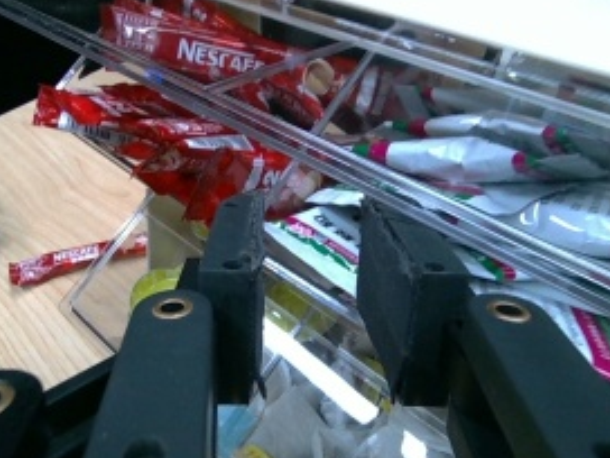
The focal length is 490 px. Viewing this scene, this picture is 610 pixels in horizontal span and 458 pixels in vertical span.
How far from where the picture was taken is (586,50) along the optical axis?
0.147m

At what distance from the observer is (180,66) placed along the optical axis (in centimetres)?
21.0

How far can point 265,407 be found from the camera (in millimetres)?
247

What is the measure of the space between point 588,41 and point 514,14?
2.6 cm

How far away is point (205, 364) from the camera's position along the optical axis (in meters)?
0.060

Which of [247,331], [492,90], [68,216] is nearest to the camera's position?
[247,331]

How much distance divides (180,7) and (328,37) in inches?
3.13

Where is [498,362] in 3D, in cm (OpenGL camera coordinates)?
(2.4, -1.6, -6.2)

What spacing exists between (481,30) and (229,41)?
105mm

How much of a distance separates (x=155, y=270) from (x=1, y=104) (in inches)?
35.33

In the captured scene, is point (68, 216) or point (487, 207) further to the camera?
point (68, 216)

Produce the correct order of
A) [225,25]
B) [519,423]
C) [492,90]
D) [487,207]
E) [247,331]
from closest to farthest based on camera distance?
[519,423] → [247,331] → [487,207] → [492,90] → [225,25]

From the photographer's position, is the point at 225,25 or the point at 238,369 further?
the point at 225,25

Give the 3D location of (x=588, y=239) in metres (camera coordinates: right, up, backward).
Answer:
(0.079, -0.003, -0.141)

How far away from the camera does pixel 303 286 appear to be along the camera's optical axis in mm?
148

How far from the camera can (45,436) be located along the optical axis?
5.8 centimetres

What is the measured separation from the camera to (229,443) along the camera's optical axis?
0.767 ft

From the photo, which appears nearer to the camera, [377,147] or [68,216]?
[377,147]

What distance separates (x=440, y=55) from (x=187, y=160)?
0.310 ft

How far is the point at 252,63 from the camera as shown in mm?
209

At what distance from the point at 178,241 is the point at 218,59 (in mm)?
132

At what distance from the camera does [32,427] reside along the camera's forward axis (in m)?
0.054

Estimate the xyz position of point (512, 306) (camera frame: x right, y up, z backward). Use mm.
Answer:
(30, -11, -73)
